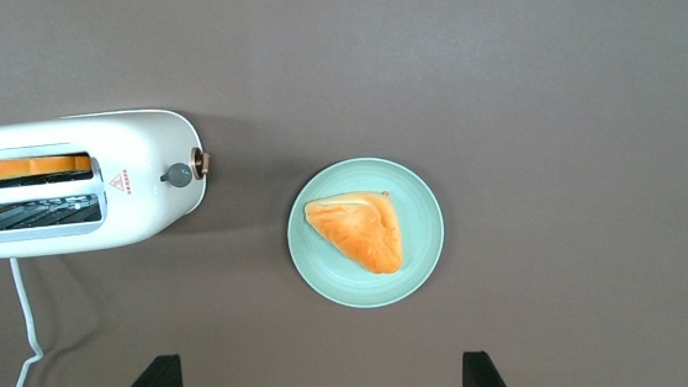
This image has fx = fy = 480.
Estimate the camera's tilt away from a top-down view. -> about 11 degrees
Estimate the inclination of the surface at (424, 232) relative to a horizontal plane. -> about 10 degrees
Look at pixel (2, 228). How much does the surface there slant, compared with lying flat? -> about 32 degrees
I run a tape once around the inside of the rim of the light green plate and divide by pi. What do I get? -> about 18.3 cm
